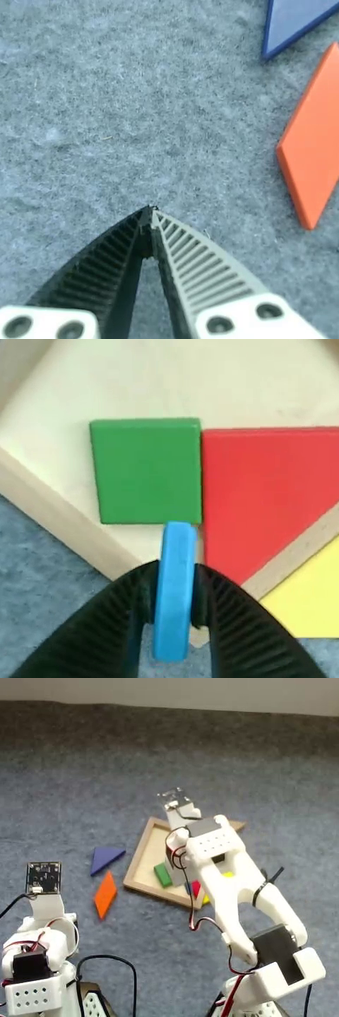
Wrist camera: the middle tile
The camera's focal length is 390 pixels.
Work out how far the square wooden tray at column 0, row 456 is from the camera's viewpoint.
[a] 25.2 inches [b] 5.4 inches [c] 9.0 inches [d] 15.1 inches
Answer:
b
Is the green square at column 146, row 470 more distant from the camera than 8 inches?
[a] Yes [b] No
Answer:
b
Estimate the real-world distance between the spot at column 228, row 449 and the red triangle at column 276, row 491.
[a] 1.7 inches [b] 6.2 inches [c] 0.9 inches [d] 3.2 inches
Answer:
c
